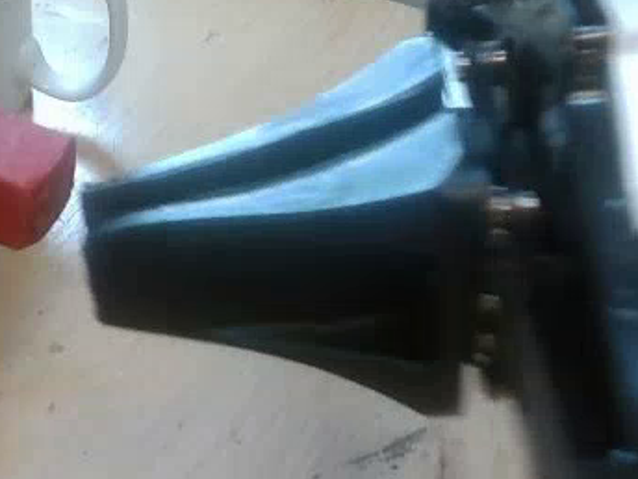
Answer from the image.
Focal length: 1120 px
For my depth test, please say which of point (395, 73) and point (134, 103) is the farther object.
point (134, 103)
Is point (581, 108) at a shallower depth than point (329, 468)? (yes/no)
yes
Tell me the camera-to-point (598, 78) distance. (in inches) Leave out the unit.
7.3
